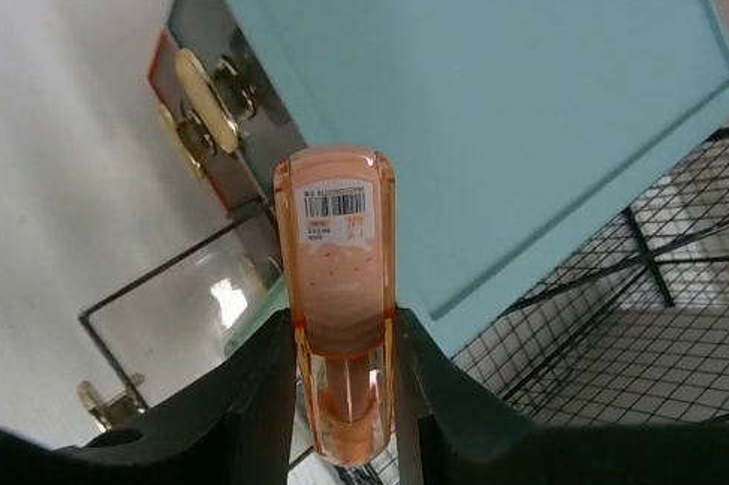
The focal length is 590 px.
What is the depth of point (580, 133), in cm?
24.8
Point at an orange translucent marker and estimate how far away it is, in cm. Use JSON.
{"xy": [331, 189], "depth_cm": 12.1}
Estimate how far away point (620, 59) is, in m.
0.260
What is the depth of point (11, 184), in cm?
28.2
